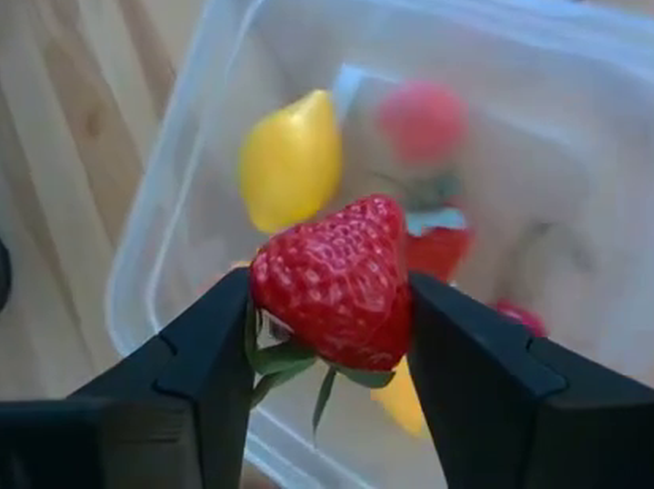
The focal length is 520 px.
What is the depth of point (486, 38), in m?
0.21
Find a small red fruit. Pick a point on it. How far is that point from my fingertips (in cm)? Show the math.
Where the fingertips would meet: at (344, 292), depth ≈ 10.9 cm
Small red fruit: at (328, 268), depth ≈ 10.0 cm
Forward = object depth - fingertip depth = 10.0 - 10.9 = -0.9 cm
Right of the fingertips ≈ -0.4 cm
Down from the fingertips ≈ -0.6 cm
Distance = √(forward² + right² + down²) = √((-0.9)² + (-0.4)² + (-0.6)²) = 1.2 cm
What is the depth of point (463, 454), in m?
0.08
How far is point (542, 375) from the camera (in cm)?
6.4
